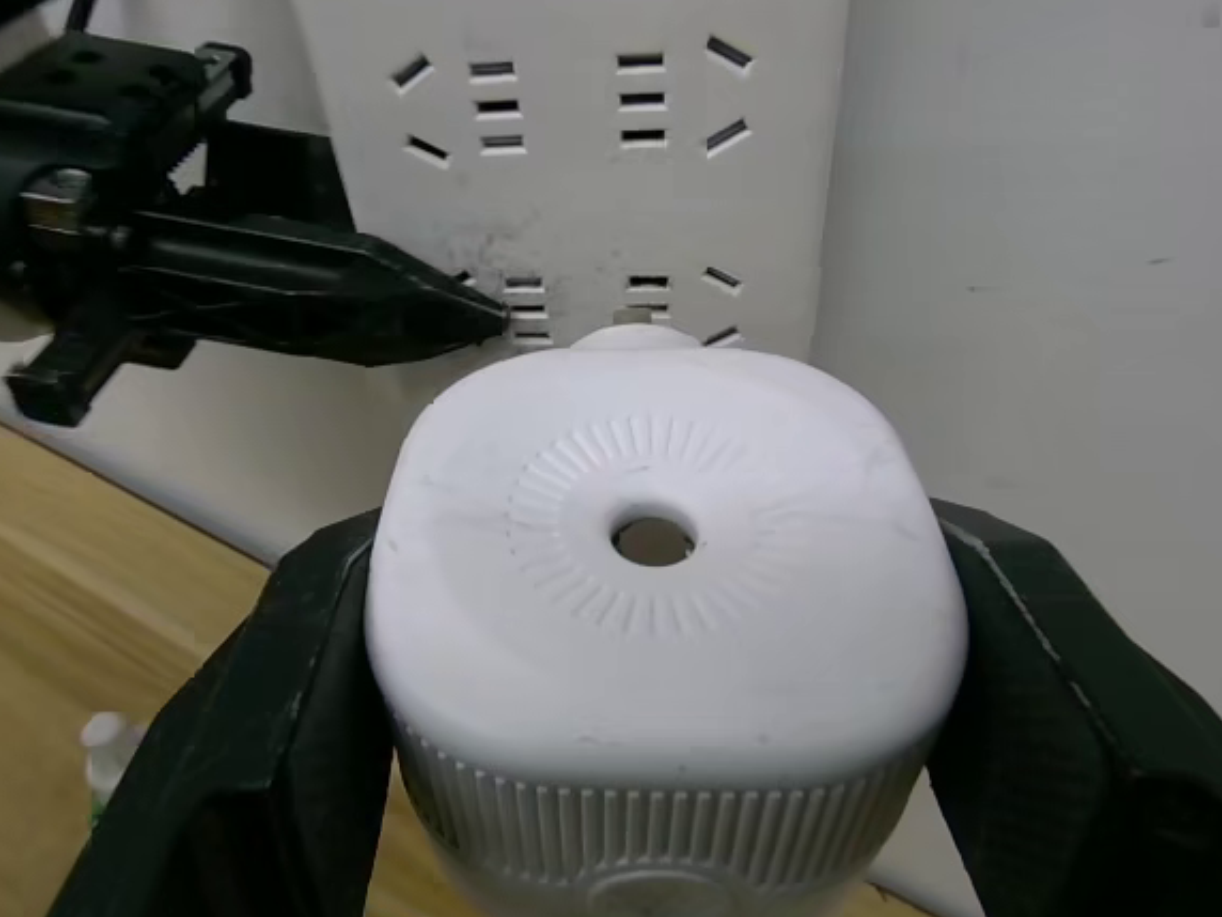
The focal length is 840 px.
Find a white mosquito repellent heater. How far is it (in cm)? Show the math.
Position in the image: (667, 610)
Edges: (368, 638), (964, 638)
Size in the image = 964 - 368 = 596 px
Actual size ≈ 5.1 cm
Depth = focal length · actual size / size in the image = 840 · 5.1 / 596 = 7.2 cm
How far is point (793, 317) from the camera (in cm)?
17.6
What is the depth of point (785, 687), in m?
0.066
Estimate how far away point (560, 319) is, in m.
0.180
